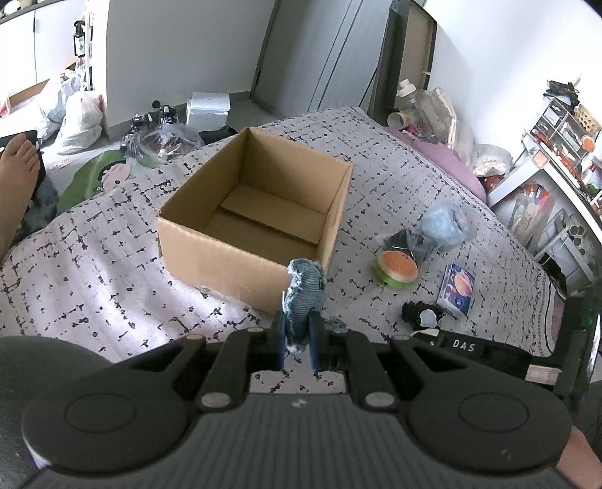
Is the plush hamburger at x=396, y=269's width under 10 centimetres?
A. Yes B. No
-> A
